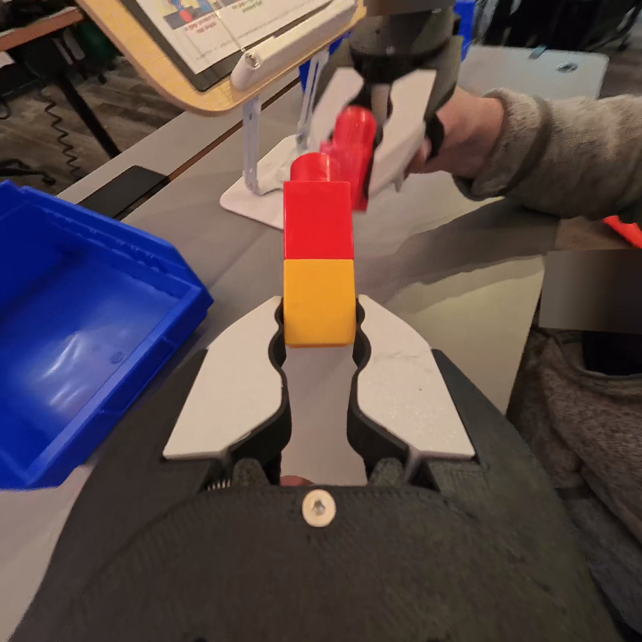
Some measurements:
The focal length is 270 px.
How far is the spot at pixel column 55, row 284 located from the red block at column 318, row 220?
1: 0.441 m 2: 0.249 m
1: 0.441 m
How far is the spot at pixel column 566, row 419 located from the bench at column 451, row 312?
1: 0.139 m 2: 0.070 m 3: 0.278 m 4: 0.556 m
1: 0.139 m
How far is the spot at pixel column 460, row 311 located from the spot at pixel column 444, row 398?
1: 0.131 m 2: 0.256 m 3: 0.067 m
2: 0.256 m
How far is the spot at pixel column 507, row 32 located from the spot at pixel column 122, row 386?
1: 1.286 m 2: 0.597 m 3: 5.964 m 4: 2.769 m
4: 2.769 m
